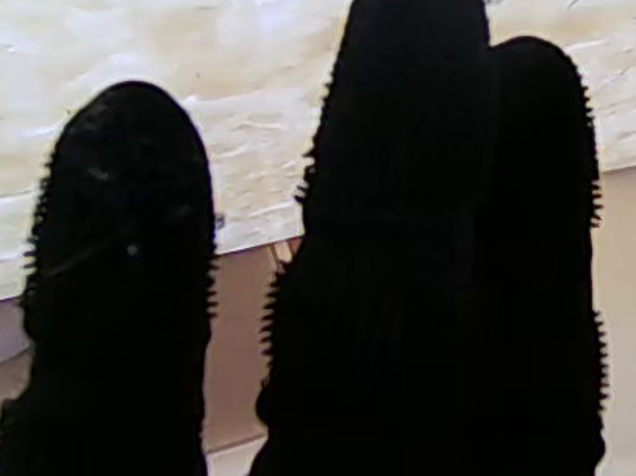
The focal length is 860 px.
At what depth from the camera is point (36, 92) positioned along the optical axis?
0.230 m

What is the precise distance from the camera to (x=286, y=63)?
242 millimetres

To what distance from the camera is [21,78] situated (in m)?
0.221

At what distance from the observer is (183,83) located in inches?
9.57

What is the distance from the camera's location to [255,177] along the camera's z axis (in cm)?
33.5

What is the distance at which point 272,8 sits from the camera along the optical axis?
0.211 metres

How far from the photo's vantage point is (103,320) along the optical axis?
0.332 feet

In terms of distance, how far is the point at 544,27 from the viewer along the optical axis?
253 millimetres
